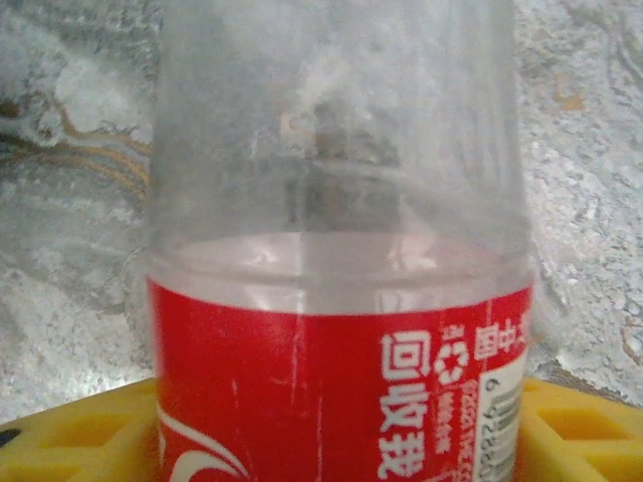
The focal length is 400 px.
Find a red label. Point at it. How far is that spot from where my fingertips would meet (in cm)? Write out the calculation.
Where the fingertips would meet: at (331, 389), depth ≈ 9.3 cm
Red label: at (273, 397), depth ≈ 4.8 cm
Ahead = object depth - fingertip depth = 4.8 - 9.3 = -4.5 cm
Right of the fingertips ≈ -0.8 cm
Down from the fingertips ≈ -1.6 cm
Total distance = √(ahead² + right² + down²) = √((-4.5)² + (-0.8)² + (-1.6)²) = 4.8 cm
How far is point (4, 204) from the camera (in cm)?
9.3
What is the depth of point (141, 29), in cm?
9.0
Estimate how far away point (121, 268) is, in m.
0.098
